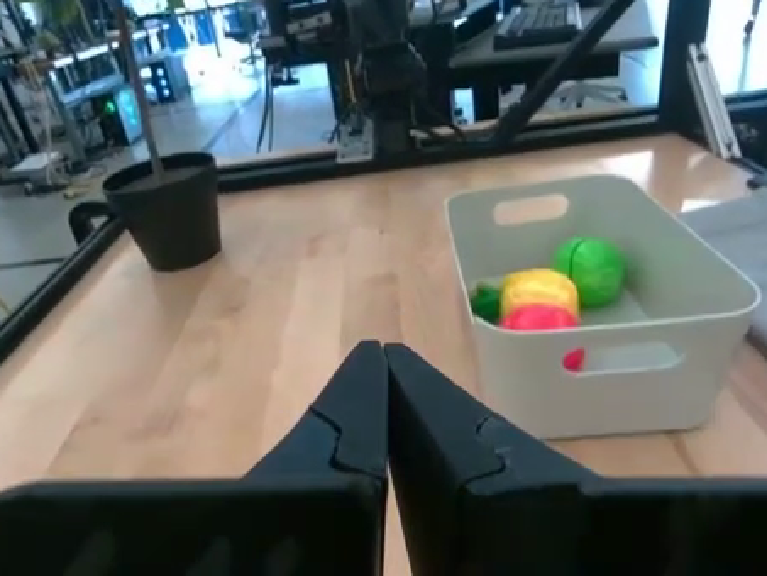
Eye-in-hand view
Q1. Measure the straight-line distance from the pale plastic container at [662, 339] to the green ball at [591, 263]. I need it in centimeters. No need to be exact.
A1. 13 centimeters

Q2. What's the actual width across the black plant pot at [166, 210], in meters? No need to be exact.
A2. 0.09 meters

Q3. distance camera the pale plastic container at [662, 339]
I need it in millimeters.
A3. 260 millimeters

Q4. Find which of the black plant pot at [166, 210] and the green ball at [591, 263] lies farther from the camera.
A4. The black plant pot

